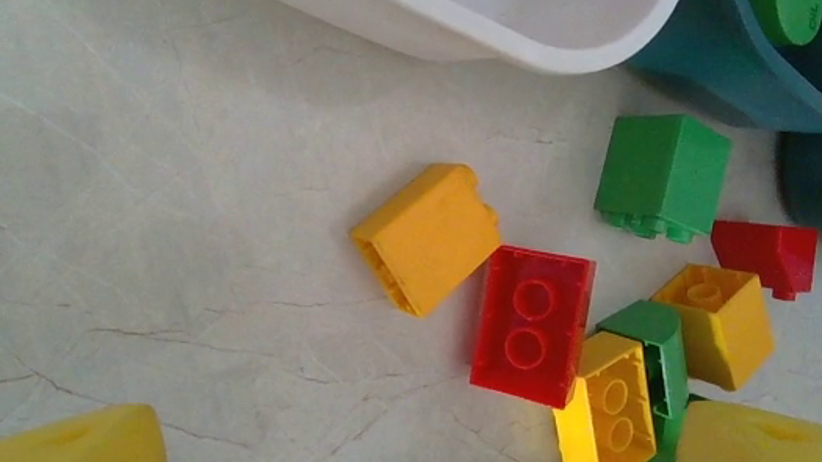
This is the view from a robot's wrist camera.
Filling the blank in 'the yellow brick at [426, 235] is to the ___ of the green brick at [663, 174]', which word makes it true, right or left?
left
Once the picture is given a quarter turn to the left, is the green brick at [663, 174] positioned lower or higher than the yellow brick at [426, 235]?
higher
